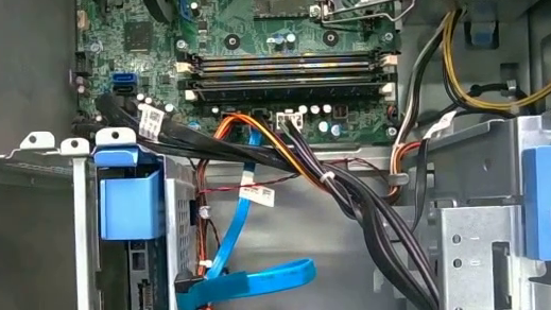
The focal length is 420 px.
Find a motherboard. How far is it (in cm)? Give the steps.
Location: (217, 30)
Endpoints: (78, 45), (398, 45)
Span in pixels = 398 - 78 = 320 px
True span ~ 24.4 cm
Depth = focal length * true span / span in pixels = 420 * 24.4 / 320 = 32.0 cm
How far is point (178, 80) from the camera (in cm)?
31.9
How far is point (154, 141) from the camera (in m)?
0.26
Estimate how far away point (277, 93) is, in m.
0.30
